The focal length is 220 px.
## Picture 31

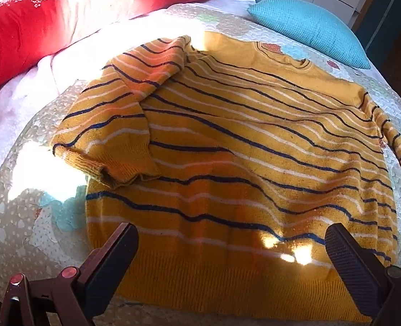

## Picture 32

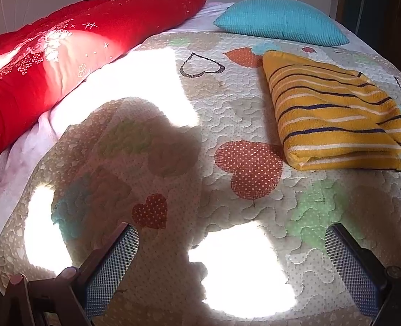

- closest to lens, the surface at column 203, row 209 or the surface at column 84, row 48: surface at column 203, row 209
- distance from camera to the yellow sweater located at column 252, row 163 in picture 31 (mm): 232
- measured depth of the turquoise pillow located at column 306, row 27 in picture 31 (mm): 503
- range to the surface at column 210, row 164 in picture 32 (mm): 274
